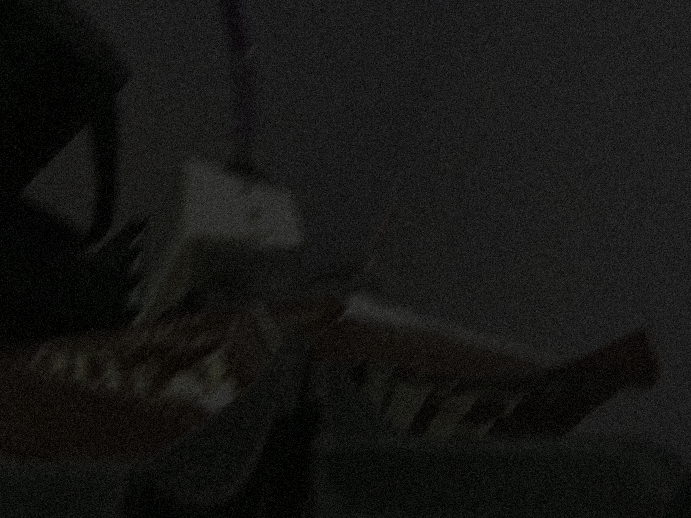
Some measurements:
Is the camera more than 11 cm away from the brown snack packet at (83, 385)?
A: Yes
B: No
A
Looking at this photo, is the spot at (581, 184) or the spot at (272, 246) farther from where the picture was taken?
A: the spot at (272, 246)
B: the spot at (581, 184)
B
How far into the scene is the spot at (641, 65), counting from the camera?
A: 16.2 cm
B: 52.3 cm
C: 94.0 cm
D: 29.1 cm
B
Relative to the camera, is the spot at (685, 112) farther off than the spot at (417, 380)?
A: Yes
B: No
A
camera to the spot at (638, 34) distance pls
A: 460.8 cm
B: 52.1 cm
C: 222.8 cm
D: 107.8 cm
B
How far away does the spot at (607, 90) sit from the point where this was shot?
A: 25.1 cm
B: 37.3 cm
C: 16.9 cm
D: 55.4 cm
D
